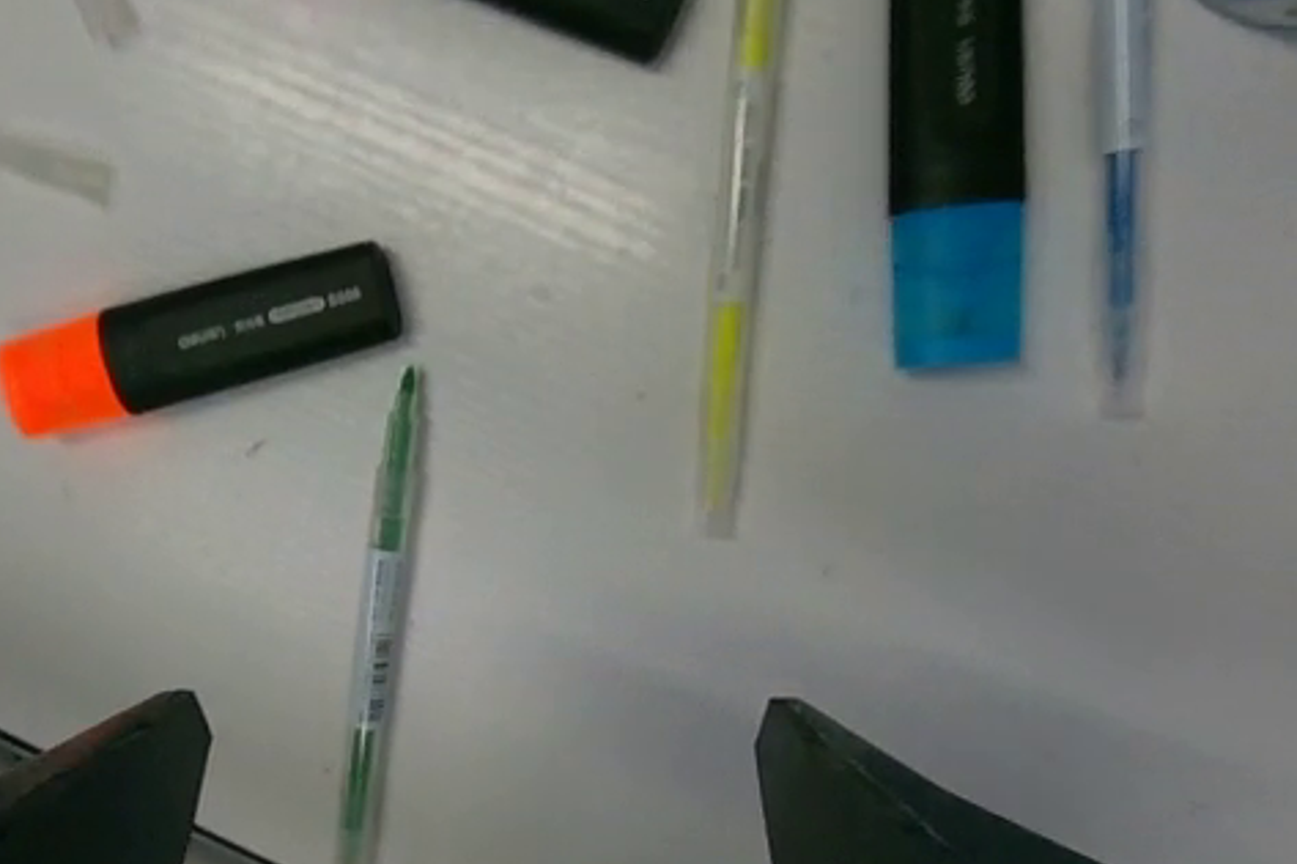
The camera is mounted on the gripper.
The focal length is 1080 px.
Question: Tell me how wide the orange-ended marker at (239, 330) is. Give it in centimetres.
Answer: Just about 2.5 centimeters.

Question: Could you tell me how far apart the green pen at (398, 475) and the blue-ended marker at (961, 182) really are in centimetres?
Answer: Close to 14.1 centimeters.

Question: Looking at this photo, what's the depth of the green pen at (398, 475) in centimetres?
Answer: Roughly 26.9 centimeters.

Question: I'd like to know the distance between the thin blue pen at (1125, 146) and the yellow pen at (758, 45). Give it in centimetres.
Answer: Roughly 7.7 centimeters.

